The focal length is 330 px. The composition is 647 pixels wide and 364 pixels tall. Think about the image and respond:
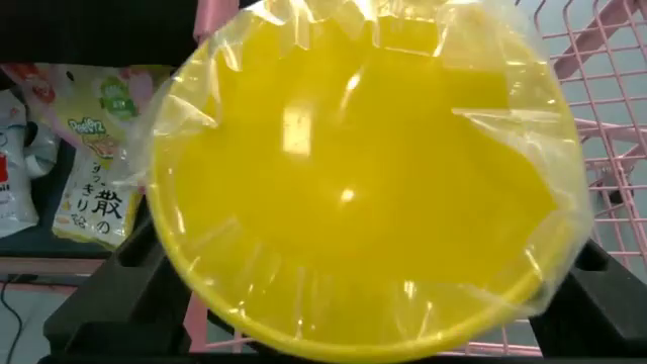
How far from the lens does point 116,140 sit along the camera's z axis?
293mm

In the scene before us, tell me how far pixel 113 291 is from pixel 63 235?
0.490 metres

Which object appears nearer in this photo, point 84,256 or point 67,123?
point 67,123

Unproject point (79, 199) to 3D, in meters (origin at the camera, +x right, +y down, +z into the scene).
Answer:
(-0.325, 0.022, 0.445)

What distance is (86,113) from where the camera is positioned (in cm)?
28.6

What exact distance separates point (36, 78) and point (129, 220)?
0.200 m

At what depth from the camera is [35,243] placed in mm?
475

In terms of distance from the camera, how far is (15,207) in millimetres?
480

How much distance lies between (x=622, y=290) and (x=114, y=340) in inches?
4.07

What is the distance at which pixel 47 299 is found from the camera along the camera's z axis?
1.027 meters

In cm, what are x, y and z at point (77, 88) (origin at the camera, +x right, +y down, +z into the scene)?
(-20.3, -7.9, 27.5)

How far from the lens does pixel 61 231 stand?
1.476ft

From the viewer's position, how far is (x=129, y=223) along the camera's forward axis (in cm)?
43.2

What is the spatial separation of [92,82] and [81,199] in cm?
25.0

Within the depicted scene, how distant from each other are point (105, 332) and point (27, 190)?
0.579m

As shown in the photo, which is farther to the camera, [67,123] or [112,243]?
[112,243]

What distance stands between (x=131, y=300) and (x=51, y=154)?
1.927ft

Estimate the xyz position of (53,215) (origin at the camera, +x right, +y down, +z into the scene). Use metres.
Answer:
(-0.391, 0.048, 0.483)

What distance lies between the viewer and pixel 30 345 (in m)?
1.004

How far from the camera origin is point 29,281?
99.1 cm
